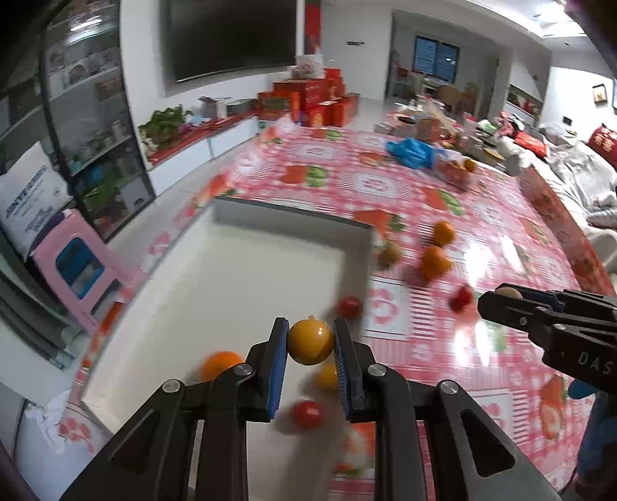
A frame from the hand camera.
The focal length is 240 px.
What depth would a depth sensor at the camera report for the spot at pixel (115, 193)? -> 973 millimetres
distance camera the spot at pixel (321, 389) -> 172 millimetres
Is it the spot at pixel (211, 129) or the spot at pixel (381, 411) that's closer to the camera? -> The spot at pixel (381, 411)
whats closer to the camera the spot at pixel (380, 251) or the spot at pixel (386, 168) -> The spot at pixel (380, 251)
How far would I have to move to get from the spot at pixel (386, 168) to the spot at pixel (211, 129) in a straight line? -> 1564 millimetres
